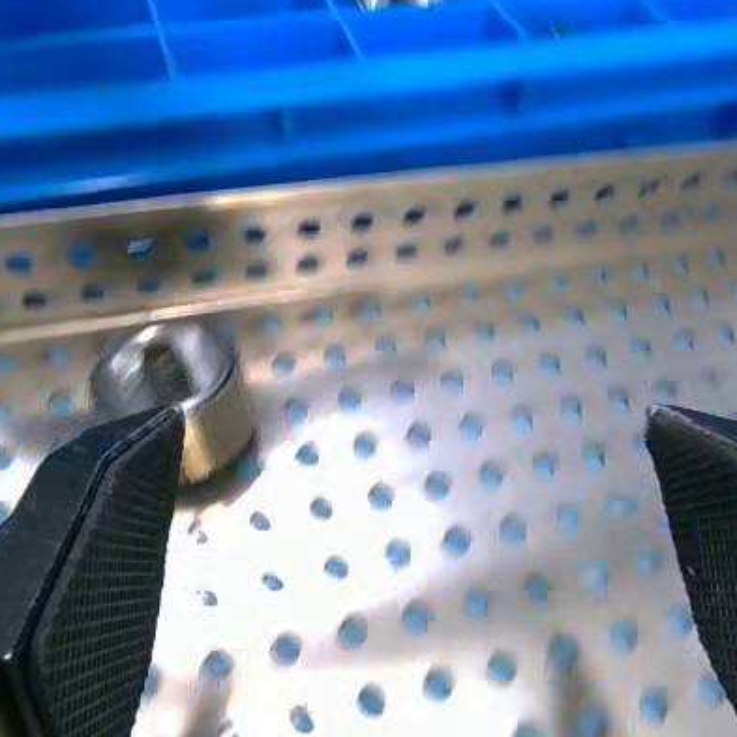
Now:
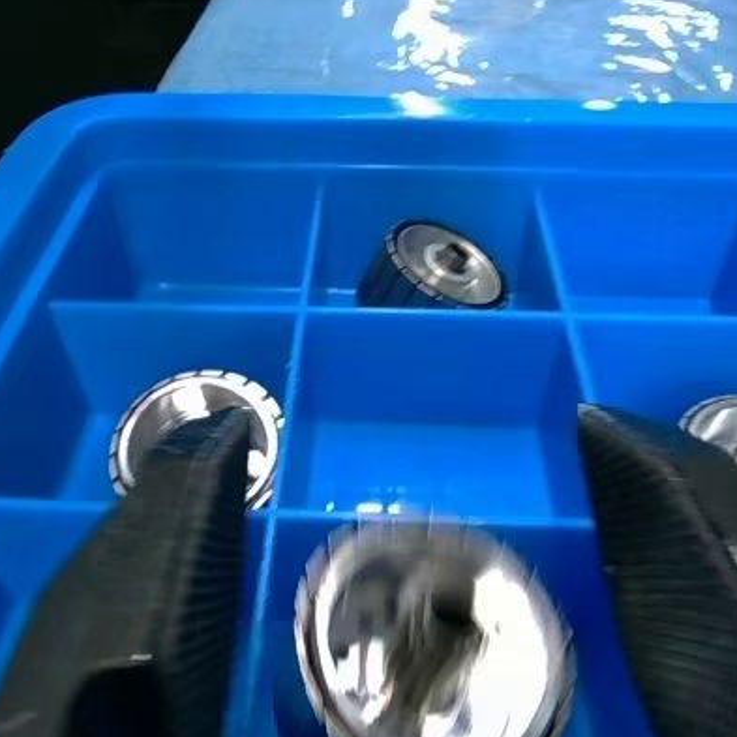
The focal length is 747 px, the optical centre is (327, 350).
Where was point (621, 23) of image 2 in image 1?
out of view
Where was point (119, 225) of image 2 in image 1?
out of view
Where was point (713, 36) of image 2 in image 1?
out of view
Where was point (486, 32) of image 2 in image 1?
out of view
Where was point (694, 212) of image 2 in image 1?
out of view
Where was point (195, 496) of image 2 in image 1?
on the gripper
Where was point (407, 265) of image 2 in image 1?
out of view
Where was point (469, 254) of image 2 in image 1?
out of view
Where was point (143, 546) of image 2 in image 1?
on the gripper
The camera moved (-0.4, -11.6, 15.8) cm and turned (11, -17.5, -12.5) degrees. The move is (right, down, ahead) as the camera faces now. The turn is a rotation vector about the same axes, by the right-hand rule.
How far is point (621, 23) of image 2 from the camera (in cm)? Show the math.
Same point in image 1: out of view, so can't triangulate
Estimated depth ≈ 37.7 cm
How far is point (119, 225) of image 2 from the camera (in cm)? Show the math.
Same point in image 1: out of view, so can't triangulate
Estimated depth ≈ 19.2 cm
